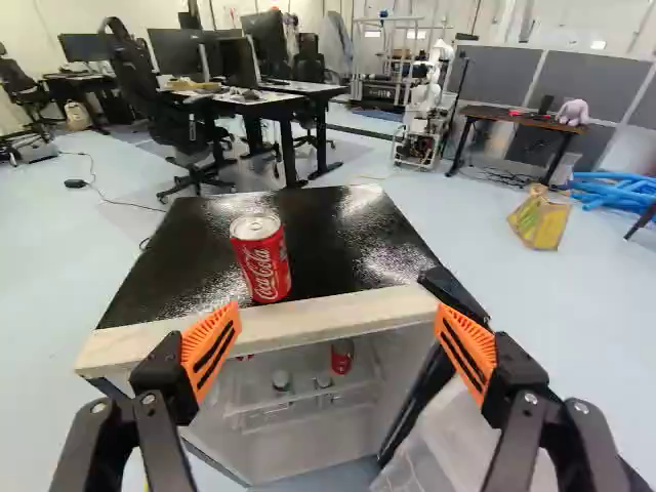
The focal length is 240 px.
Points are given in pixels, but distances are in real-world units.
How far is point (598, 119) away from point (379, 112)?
393.4 centimetres

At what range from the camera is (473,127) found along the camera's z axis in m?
2.89

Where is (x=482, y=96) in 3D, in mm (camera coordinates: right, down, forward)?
(1635, -1819, 2723)

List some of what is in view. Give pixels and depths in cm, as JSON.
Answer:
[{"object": "red can", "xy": [261, 259], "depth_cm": 26.9}]

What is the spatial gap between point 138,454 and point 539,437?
1.19m

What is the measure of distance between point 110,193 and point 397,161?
296.8 cm

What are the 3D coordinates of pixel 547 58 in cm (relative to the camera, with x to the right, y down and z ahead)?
(206.7, -195.7, 230.5)

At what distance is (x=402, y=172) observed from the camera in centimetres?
283.7

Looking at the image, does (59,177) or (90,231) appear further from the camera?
(59,177)

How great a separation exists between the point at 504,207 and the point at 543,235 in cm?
63.4

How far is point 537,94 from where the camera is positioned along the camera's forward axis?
248.6cm

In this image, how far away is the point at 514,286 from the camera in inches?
58.12

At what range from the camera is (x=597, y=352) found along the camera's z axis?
1141 mm

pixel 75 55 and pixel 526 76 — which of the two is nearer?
pixel 526 76

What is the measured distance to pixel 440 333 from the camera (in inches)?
6.89

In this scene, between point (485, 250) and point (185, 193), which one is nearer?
point (485, 250)

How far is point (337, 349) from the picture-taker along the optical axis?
0.59m

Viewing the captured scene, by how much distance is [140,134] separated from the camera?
11.936ft
